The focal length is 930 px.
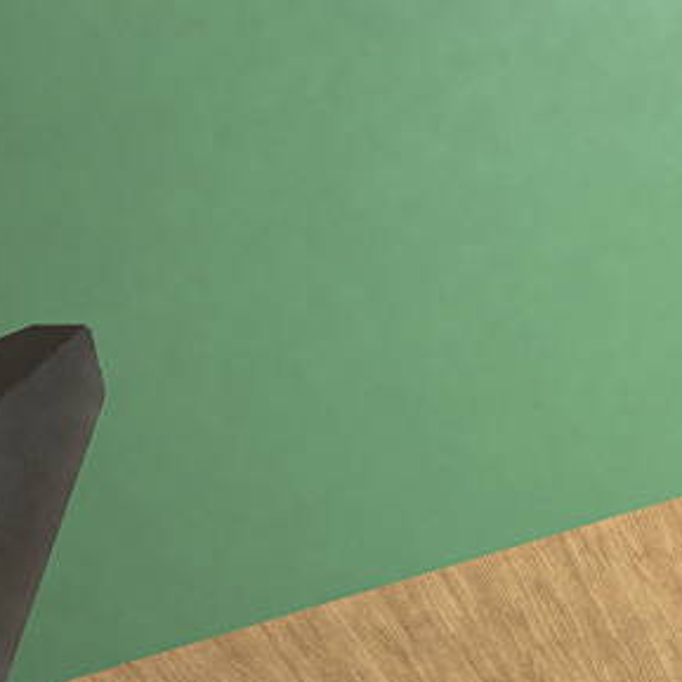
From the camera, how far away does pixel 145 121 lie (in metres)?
0.581

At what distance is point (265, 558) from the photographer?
78.6 cm

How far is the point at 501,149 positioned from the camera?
1.852ft

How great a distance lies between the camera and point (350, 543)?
0.769 metres

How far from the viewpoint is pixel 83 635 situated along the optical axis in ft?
2.818

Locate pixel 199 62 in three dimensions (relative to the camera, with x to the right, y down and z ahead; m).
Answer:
(-0.083, -0.165, 0.555)

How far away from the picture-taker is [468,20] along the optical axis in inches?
20.54

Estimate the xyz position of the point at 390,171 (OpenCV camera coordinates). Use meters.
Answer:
(0.031, -0.107, 0.581)

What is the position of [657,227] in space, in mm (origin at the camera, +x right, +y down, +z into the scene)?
(204, -73, 582)

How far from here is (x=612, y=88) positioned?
53.4 centimetres

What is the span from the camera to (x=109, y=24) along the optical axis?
549mm

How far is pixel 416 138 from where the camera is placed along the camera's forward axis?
567 mm
